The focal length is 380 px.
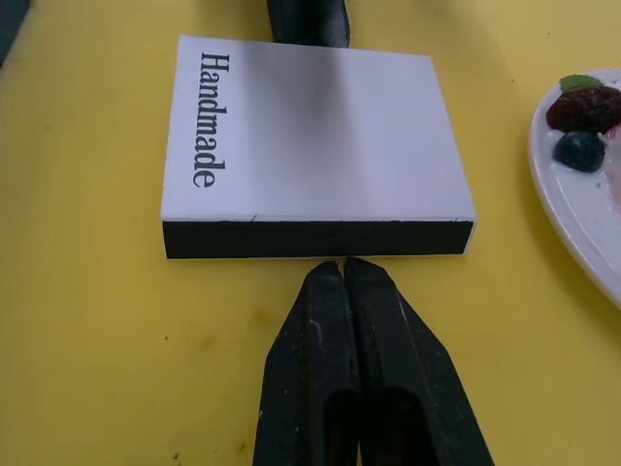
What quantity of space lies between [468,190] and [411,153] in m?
0.019

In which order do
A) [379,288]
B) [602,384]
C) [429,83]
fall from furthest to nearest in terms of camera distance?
[429,83] > [602,384] > [379,288]

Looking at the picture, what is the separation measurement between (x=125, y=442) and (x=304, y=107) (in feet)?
0.308

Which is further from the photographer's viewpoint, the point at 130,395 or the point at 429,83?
the point at 429,83

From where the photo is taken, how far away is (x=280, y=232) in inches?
3.70

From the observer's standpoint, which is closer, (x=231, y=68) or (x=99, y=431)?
(x=99, y=431)

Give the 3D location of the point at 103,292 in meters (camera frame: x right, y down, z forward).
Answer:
(-0.050, 0.015, 0.092)

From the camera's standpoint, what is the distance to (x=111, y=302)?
0.091 meters

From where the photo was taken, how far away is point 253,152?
100 millimetres

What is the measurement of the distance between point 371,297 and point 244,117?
0.061m

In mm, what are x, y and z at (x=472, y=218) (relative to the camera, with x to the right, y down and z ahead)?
(44, -3, 101)

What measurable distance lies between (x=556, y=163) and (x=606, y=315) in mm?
48

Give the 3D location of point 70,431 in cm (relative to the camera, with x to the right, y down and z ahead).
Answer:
(-5.0, 4.2, 7.8)

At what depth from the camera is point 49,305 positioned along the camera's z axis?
89mm

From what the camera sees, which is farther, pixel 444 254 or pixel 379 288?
pixel 444 254

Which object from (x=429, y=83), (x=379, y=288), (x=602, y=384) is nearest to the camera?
(x=379, y=288)

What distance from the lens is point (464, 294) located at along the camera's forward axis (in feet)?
0.348

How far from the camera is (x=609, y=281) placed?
10.1cm

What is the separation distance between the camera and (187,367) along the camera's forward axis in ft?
0.288

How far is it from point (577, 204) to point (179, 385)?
122mm

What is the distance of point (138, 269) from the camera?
0.312 ft

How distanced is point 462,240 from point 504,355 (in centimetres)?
3.3

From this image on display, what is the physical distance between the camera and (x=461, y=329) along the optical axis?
0.101 meters
